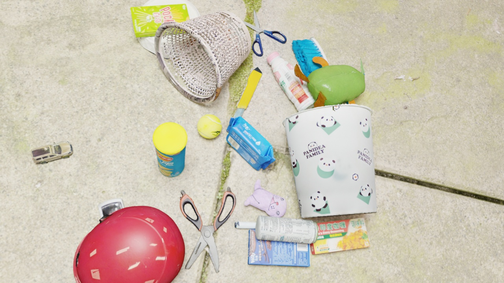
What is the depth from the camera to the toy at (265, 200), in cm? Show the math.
Edges: (252, 193), (285, 212)
Real size across the view ~ 9.9 cm
Apparent size = sqrt((285 - 252)**2 + (212 - 193)**2) = 38 px
Focal length ~ 360 px
Depth = focal length * real size / apparent size = 360 * 9.9 / 38 = 93.8 cm
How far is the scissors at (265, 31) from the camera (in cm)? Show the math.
Edges: (253, 12), (286, 40)
Real size across the view ~ 13.5 cm
Apparent size = sqrt((286 - 253)**2 + (40 - 12)**2) = 43 px
Depth = focal length * real size / apparent size = 360 * 13.5 / 43 = 113.0 cm
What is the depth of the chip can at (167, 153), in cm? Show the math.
Edges: (169, 122), (169, 177)
Real size across the view ~ 12.9 cm
Apparent size = 177 - 122 = 55 px
Depth = focal length * real size / apparent size = 360 * 12.9 / 55 = 84.4 cm
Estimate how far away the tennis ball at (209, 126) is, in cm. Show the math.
Edges: (196, 126), (222, 126)
Real size across the view ~ 6.7 cm
Apparent size = 222 - 196 = 26 px
Depth = focal length * real size / apparent size = 360 * 6.7 / 26 = 92.8 cm
